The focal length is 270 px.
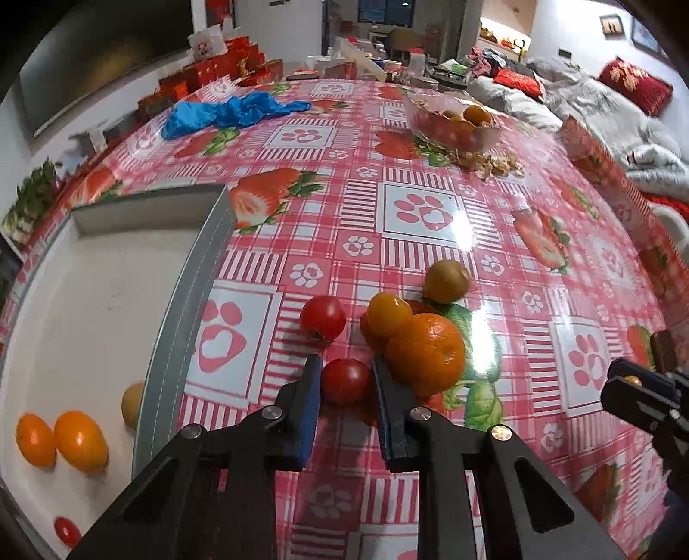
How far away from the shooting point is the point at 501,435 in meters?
0.062

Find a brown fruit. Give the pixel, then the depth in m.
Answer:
(131, 405), 0.087 m

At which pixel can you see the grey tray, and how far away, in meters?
[180,309], 0.116 meters

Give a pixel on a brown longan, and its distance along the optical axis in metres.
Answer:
(446, 281), 0.138 metres

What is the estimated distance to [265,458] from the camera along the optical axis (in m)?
0.061

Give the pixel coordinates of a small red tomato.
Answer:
(67, 530)

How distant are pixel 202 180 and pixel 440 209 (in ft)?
0.743

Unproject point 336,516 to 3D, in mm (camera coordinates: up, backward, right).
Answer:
(-102, -91, -5)

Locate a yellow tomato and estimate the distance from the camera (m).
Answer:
(388, 313), 0.129 m

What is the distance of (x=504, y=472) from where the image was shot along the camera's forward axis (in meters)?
0.048

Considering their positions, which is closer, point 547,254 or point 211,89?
point 547,254

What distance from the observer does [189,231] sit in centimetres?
17.4

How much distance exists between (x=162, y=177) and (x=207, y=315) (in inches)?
8.41

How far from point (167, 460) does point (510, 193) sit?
32.9 cm

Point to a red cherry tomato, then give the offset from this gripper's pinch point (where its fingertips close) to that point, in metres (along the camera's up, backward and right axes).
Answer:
[346,381], offset (-0.002, 0.021, 0.000)

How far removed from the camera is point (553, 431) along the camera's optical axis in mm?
108

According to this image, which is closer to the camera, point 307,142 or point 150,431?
point 150,431

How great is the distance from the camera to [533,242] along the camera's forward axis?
0.628ft

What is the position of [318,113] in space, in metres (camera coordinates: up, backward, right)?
(0.258, -0.316, -0.040)

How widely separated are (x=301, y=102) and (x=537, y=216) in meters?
0.362

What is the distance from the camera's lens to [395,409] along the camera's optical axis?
0.274ft

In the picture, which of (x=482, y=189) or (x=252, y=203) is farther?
(x=482, y=189)

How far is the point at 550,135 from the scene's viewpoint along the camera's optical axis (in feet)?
1.300
